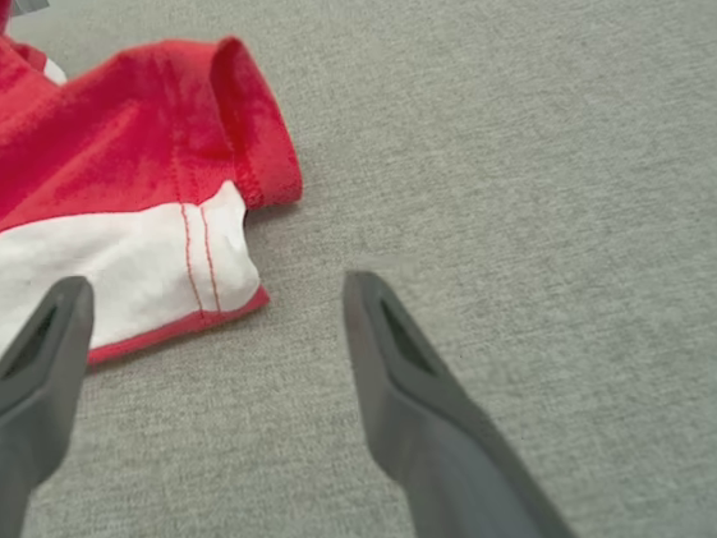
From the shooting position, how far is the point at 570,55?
0.24m

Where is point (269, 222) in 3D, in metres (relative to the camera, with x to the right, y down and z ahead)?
(-0.026, -0.014, 0.192)

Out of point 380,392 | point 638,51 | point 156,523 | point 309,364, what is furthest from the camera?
point 638,51

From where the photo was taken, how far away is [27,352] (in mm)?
83

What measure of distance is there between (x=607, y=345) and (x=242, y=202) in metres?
0.09

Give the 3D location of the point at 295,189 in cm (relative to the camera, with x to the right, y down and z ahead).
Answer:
(-1.8, -2.3, 18.5)

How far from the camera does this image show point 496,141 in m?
0.21

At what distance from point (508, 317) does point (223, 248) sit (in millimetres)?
71

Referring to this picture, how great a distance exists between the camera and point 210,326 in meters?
0.17

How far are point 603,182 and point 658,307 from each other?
4.2 cm

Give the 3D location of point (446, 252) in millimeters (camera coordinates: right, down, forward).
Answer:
(23, -5, 182)

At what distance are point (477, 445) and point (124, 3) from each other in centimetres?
32.4

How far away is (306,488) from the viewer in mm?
143

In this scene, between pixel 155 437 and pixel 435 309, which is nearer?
pixel 155 437

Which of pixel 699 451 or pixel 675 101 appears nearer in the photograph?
pixel 699 451

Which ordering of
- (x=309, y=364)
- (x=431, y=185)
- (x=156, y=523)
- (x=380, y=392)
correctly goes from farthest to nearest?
(x=431, y=185) > (x=309, y=364) > (x=156, y=523) > (x=380, y=392)

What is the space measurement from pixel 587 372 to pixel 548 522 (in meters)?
0.09

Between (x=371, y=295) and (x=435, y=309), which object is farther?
(x=435, y=309)

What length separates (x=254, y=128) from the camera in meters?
0.17

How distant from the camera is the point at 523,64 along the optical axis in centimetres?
23.5

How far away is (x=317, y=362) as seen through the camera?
0.529 feet

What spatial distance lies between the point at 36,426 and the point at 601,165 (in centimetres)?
17.2

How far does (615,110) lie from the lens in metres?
0.21
